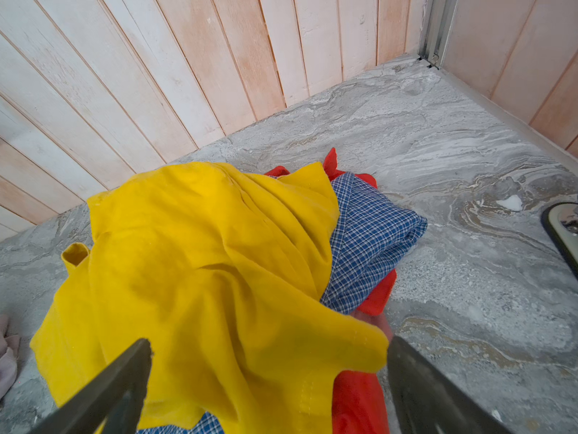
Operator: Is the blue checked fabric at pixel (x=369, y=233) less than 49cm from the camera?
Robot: Yes.
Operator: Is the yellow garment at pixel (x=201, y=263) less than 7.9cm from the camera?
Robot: No.
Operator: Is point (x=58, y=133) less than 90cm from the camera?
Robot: Yes.
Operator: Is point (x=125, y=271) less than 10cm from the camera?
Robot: No.
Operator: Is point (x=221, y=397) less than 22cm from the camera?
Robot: Yes.
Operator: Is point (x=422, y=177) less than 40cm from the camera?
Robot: Yes.
